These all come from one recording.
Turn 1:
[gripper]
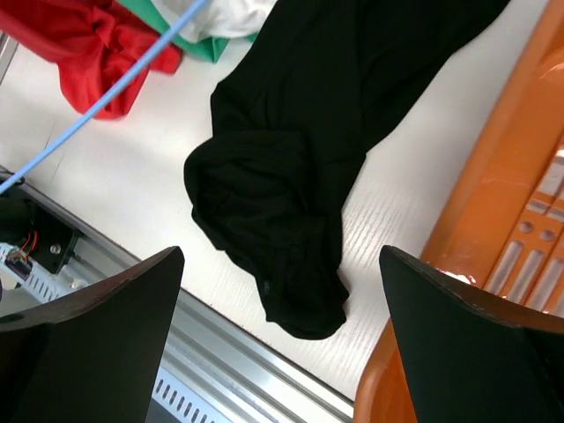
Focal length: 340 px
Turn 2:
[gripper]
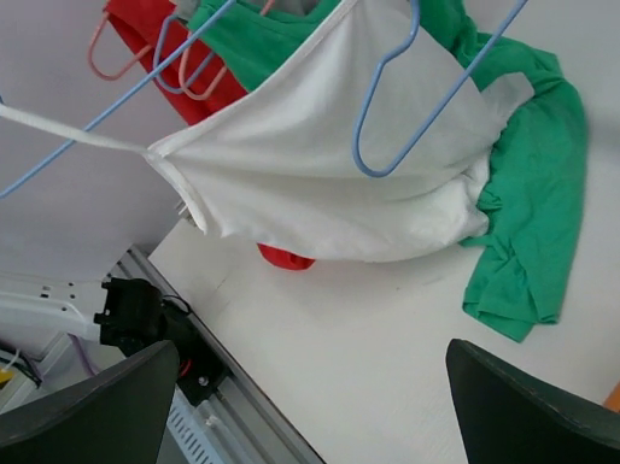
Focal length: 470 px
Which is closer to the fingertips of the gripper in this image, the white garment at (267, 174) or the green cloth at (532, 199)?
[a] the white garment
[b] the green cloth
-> a
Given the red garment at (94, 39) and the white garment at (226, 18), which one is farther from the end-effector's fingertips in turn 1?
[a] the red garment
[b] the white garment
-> a
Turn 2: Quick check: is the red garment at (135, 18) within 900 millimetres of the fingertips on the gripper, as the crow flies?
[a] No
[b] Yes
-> b
